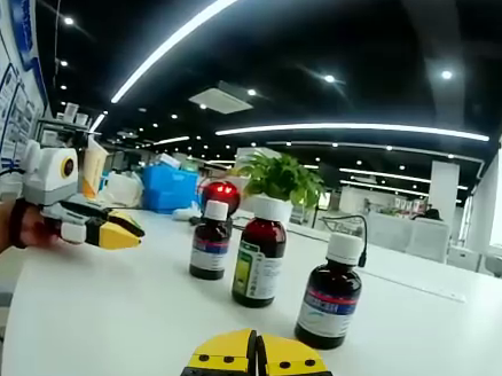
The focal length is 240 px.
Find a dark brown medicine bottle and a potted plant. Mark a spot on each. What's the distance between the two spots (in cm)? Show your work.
Dark brown medicine bottle: pixel (335, 283), depth ≈ 18.2 cm
Potted plant: pixel (281, 179), depth ≈ 96.0 cm
Offset in the image plane ≈ 20.2 cm
Depth offset = 96.0 - 18.2 = 77.8 cm
Distance = √(offset in the image plane² + depth offset²) = √(20.2² + 77.8²) = 80.4 cm
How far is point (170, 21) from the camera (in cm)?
211.7
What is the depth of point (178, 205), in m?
0.78
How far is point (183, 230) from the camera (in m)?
0.57
